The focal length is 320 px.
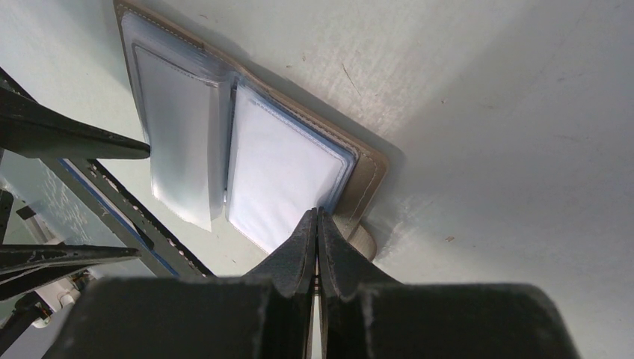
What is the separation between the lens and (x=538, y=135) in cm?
9.3

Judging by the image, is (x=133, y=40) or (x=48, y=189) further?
(x=48, y=189)

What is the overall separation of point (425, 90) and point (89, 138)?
16.9 centimetres

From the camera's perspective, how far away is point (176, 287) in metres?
0.032

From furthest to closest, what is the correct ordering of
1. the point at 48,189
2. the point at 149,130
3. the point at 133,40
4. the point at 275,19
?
the point at 48,189
the point at 149,130
the point at 133,40
the point at 275,19

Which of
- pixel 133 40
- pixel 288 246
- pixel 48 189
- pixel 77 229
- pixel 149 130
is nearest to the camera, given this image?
pixel 288 246

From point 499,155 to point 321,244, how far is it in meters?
0.064

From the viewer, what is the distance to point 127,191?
0.320 m

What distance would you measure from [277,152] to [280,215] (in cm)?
3.7

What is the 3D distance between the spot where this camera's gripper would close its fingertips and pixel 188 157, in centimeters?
7.9

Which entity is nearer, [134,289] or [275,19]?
[134,289]

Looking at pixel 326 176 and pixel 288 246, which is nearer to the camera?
pixel 288 246

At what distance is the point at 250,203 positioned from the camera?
0.176 meters

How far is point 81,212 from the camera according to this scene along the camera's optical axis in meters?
0.463

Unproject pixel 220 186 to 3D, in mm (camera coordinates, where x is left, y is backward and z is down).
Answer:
(56, -181, 4)

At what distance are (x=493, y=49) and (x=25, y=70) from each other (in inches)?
15.72

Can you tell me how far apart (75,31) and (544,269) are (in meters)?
0.294

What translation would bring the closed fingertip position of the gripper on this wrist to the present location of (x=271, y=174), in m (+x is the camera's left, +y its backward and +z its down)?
(0.022, -0.005, -0.019)

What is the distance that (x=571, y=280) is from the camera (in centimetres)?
11.0

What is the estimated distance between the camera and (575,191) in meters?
0.095

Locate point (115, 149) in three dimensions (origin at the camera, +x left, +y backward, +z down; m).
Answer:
(0.115, -0.180, -0.017)

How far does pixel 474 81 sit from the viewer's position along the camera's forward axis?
95 millimetres

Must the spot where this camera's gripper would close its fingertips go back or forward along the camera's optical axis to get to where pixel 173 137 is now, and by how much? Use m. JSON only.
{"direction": "forward", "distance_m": 0.024}

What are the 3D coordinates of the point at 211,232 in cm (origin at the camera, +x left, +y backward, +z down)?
(8.6, -25.7, 4.3)

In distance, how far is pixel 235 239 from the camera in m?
0.240

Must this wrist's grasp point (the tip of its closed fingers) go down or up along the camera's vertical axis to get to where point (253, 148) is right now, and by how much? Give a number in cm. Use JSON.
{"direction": "up", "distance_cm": 3.2}

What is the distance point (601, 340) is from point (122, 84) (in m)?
0.282
